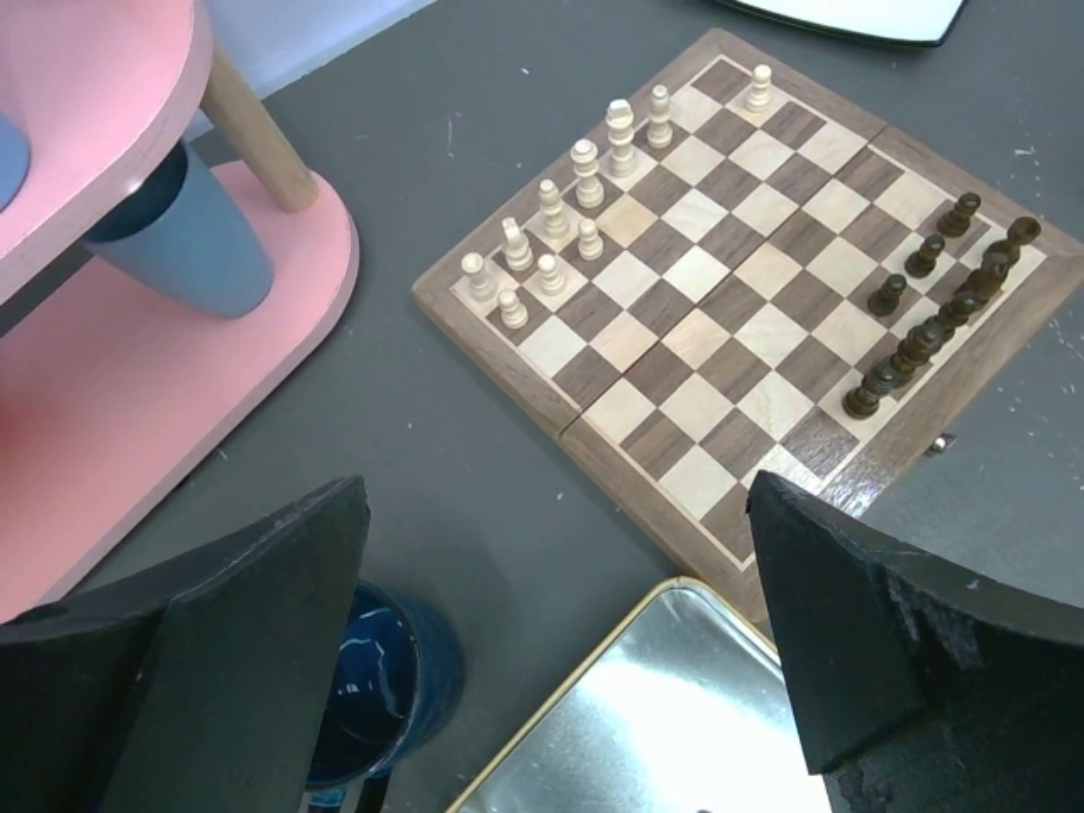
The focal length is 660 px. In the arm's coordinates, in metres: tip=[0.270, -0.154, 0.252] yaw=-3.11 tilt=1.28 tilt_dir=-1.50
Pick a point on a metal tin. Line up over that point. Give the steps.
Metal tin: pixel (671, 720)
Spot straight below the gripper: (621, 610)
Offset right in the picture ≈ 0.023 m
Offset up in the picture ≈ -0.055 m
Picture right, in the arm's axes = (cos(yaw), sin(yaw)) = (cos(-3.11), sin(-3.11)) = (-1.000, -0.032)
Picture up, in the arm's axes = (-sin(yaw), cos(yaw)) = (0.032, -1.000)
Move = offset right × picture right + offset up × picture up = 0.023 × (-1.000, -0.032) + (-0.055) × (0.032, -1.000) = (-0.025, 0.054) m
New position = tip + move = (0.270, -0.154) + (-0.025, 0.054) = (0.245, -0.100) m
Length of the move = √((-0.025)² + 0.054²) = 0.060 m
Lined up to begin with (within 0.02 m)? 0.060 ≥ 0.02, so no
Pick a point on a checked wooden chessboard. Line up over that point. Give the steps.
Checked wooden chessboard: pixel (695, 359)
Spot straight below the gripper: (621, 610)
Offset right in the picture ≈ 0.049 m
Offset up in the picture ≈ 0.133 m
Picture right, in the arm's axes = (cos(yaw), sin(yaw)) = (cos(-3.11), sin(-3.11)) = (-1.000, -0.032)
Picture up, in the arm's axes = (-sin(yaw), cos(yaw)) = (0.032, -1.000)
Move = offset right × picture right + offset up × picture up = 0.049 × (-1.000, -0.032) + 0.133 × (0.032, -1.000) = (-0.045, -0.135) m
New position = tip + move = (0.270, -0.154) + (-0.045, -0.135) = (0.225, -0.289) m
Length of the move = √((-0.045)² + (-0.135)²) = 0.142 m
Lined up to begin with (within 0.02 m)? 0.142 ≥ 0.02, so no
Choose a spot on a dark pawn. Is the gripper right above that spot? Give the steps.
Dark pawn: pixel (954, 221)
Spot straight below the gripper: (621, 610)
Offset right in the picture ≈ 0.200 m
Offset up in the picture ≈ 0.203 m
Picture right, in the arm's axes = (cos(yaw), sin(yaw)) = (cos(-3.11), sin(-3.11)) = (-1.000, -0.032)
Picture up, in the arm's axes = (-sin(yaw), cos(yaw)) = (0.032, -1.000)
Move = offset right × picture right + offset up × picture up = 0.200 × (-1.000, -0.032) + 0.203 × (0.032, -1.000) = (-0.194, -0.209) m
New position = tip + move = (0.270, -0.154) + (-0.194, -0.209) = (0.076, -0.363) m
Length of the move = √((-0.194)² + (-0.209)²) = 0.285 m
Lined up (within 0.02 m)? 0.285 ≥ 0.02, so no
